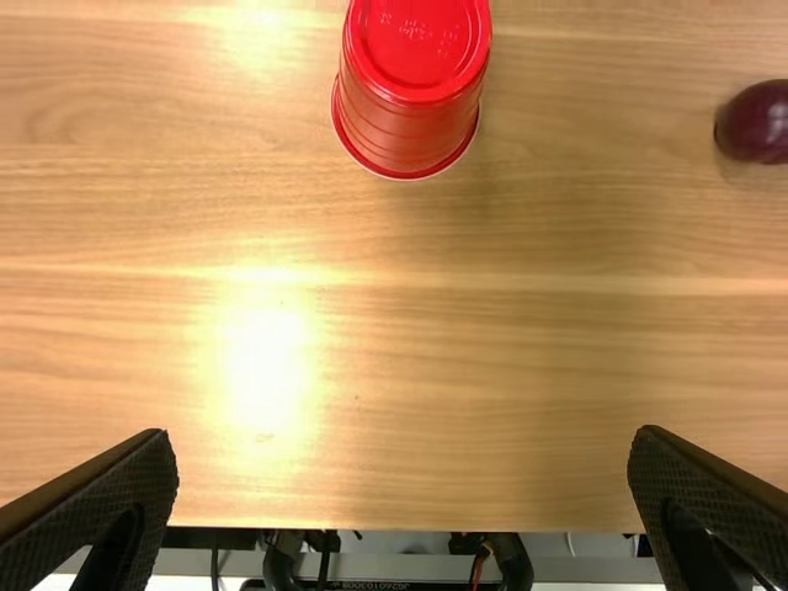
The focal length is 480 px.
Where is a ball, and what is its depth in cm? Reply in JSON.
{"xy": [754, 121], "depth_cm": 28.8}
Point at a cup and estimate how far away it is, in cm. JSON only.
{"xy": [413, 80], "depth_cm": 20.5}
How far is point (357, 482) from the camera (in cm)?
33.5
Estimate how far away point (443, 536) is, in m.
0.36
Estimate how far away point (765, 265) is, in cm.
33.2
